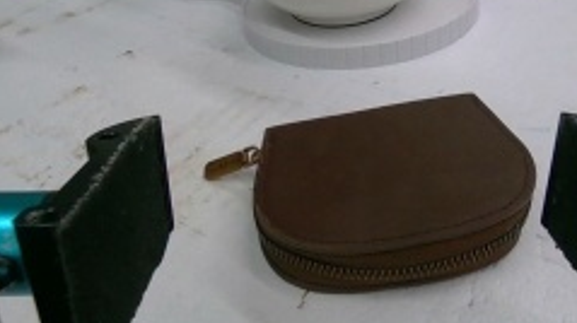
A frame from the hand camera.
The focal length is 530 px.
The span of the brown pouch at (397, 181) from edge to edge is 103 mm.
